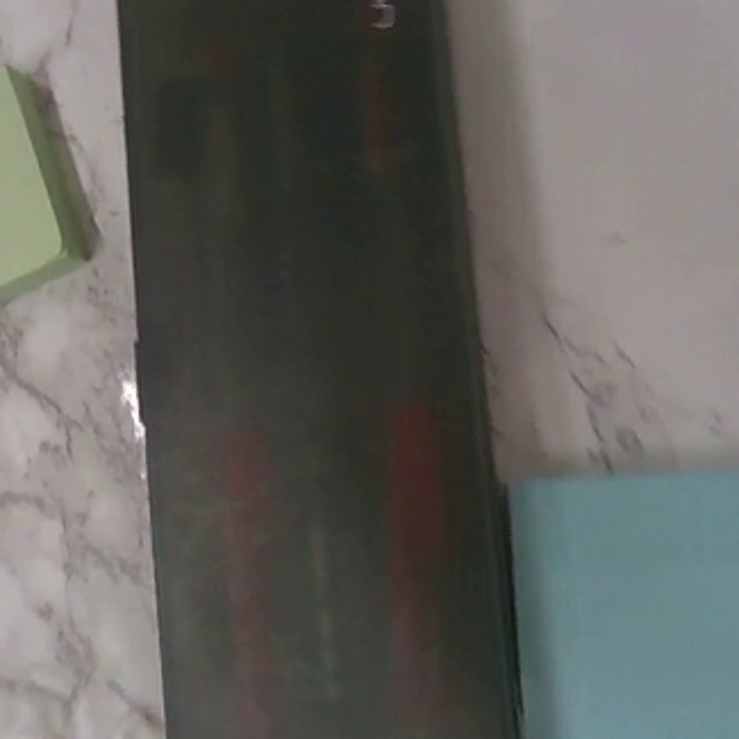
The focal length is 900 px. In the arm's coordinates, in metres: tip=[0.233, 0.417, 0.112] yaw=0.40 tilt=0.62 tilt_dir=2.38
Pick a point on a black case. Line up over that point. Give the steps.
Black case: at (308, 369)
Going straight down, the gripper lands at: (449, 585)
Error right in the picture ≈ -0.026 m
Error up in the picture ≈ 0.041 m
Picture right, in the arm's axes = (cos(yaw), sin(yaw)) = (cos(0.40), sin(0.40)) = (0.921, 0.389)
Picture up, in the arm's axes = (-sin(yaw), cos(yaw)) = (-0.389, 0.921)
Move = error right × picture right + error up × picture up = -0.026 × (0.921, 0.389) + 0.041 × (-0.389, 0.921) = (-0.040, 0.028) m
New position = tip + move = (0.233, 0.417) + (-0.040, 0.028) = (0.193, 0.445) m
Length of the move = √((-0.040)² + 0.028²) = 0.049 m
Lined up to begin with (within 0.02 m)? 0.049 ≥ 0.02, so no
